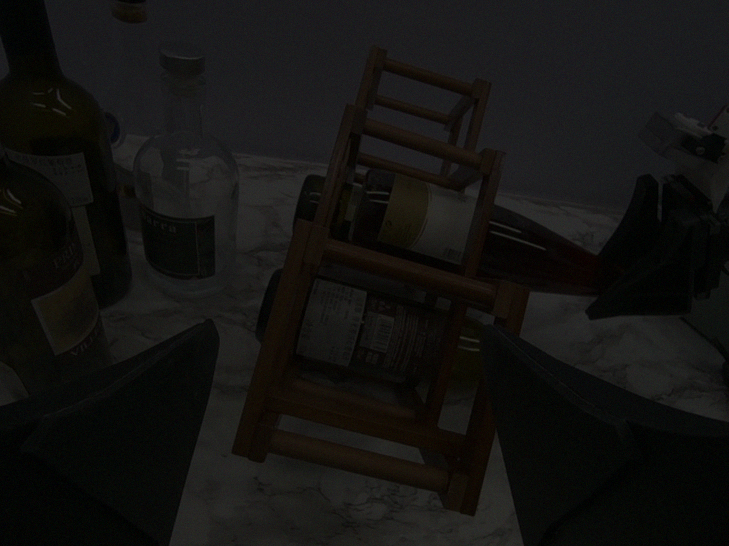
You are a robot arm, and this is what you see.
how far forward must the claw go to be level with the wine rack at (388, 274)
About 2.9 inches.
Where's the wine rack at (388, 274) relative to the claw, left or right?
Right.
